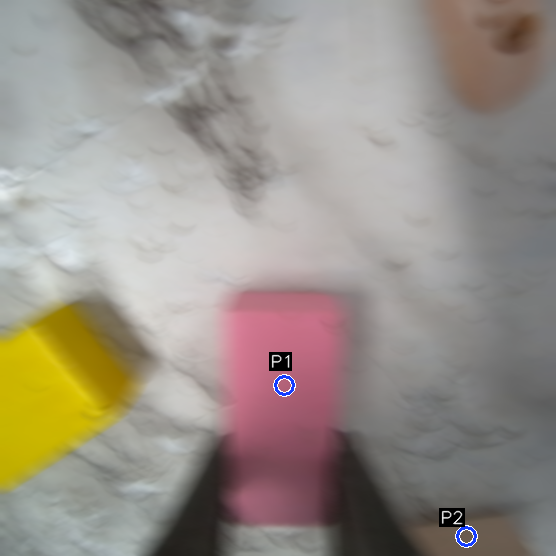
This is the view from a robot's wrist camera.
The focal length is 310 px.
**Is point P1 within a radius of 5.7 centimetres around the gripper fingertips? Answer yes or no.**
Yes

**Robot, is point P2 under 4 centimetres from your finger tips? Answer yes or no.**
No

